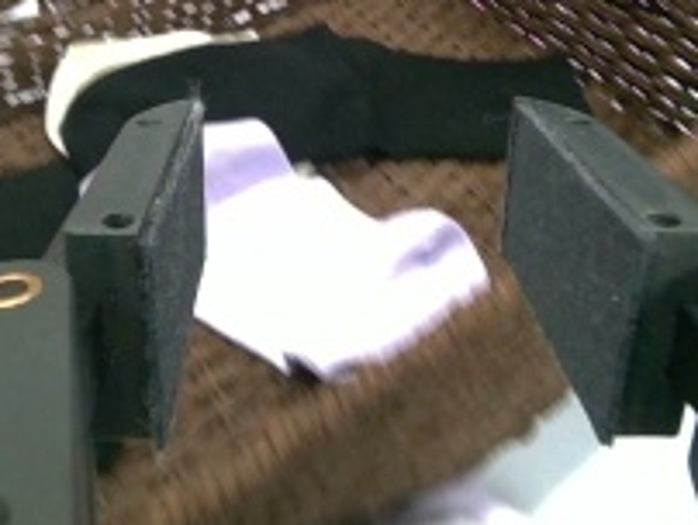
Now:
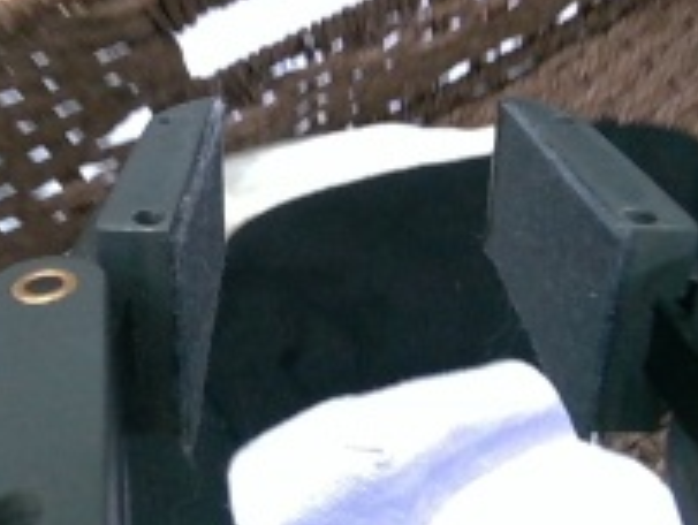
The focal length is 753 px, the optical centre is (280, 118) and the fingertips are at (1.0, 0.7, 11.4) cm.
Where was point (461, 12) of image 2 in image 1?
out of view
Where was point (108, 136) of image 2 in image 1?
[8, 12]
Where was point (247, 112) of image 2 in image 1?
[95, 8]
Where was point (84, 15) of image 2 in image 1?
out of view
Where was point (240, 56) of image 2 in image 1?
out of view
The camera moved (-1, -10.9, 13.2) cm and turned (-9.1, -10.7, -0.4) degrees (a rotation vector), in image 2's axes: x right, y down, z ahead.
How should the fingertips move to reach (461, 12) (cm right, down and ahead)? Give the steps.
Same point in image 1: out of view, so can't triangulate
Depth by eye ≈ 25.0 cm
Right of the camera = (x - centre x) × depth / focal length = (461 - 280) × 25.0 / 753 = 6.0 cm
Down from the camera = (y - centre y) × depth / focal length = (12 - 118) × 25.0 / 753 = -3.5 cm
From the fingertips = (right, down, depth) - fingertips = (6.0, -3.5, 25.0) - (1.0, 0.7, 11.4) = (5.0, -4.2, 13.6) cm
Would closing now pinch that exact spot? no
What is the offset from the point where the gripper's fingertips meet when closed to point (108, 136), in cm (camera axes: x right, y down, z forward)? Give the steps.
Same point in image 1: (8, 12)
Lens distortion: small
Corrected for the turn = (8, 12) rotated by (9.1, 10.7, 0.4) degrees = (153, -107)
Shift in y = -107 - 136 = -243 px
Pixels from centre = -107 - 118 = -225 px
Depth = (focal length × move down - pixels from centre × move ahead) / shift = (753 × (-10.9) - (-225) × 13.2) / (-243) = (-8207.7 - (-2970)) / (-243) = -5237.7 / (-243) = 21.6 cm
Right of the camera = (x - centre x) × depth / focal length = (108 - 280) × 21.6 / 753 = -4.9 cm
Down from the camera = (y - centre y) × depth / focal length = (136 - 118) × 21.6 / 753 = 0.5 cm
From the fingertips = (right, down, depth) - fingertips = (-4.9, 0.5, 21.6) - (1.0, 0.7, 11.4) = (-5.9, -0.2, 10.2) cm
Would closing now pinch that exact spot? no
